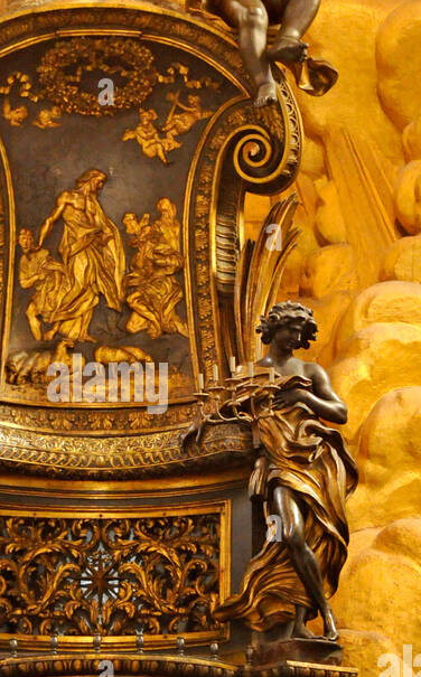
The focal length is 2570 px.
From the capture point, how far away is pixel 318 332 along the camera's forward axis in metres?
13.5

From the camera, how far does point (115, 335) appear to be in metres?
12.3

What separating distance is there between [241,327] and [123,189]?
0.93m

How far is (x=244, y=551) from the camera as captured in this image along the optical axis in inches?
453

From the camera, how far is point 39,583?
11.7 metres

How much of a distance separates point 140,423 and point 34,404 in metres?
0.51

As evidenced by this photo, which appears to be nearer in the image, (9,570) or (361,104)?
(9,570)

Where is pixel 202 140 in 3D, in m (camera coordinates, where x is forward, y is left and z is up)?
(12.39, 0.04, 0.95)

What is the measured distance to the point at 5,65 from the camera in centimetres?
1240

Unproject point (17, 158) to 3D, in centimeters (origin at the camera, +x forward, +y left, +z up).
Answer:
(1242, 93, 87)

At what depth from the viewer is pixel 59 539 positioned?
11775 mm

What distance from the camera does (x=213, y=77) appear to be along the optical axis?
1236 centimetres

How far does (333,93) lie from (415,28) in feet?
1.92

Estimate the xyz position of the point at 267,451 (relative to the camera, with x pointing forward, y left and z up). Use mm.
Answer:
(11188, -246, -492)

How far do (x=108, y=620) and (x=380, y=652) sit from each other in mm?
1481

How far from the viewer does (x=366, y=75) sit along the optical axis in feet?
45.9

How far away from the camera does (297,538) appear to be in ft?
36.0

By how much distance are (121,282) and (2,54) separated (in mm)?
1233

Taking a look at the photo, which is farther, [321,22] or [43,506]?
[321,22]

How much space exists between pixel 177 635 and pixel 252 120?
2503 millimetres

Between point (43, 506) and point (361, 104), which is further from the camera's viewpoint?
point (361, 104)
